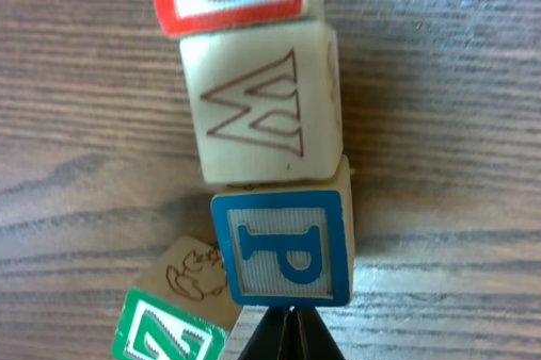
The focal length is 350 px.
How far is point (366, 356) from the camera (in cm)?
12.2
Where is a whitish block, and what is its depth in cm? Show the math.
Pixel: (261, 70)
Opposite edges: (256, 27), (272, 180)
Apparent size = √((272 − 256)² + (180 − 27)²) = 154 px
Actual size ≈ 3.0 cm
Depth = focal length × actual size / apparent size = 350 × 3.0 / 154 = 6.8 cm
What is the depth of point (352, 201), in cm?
10.4
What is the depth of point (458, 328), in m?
0.112
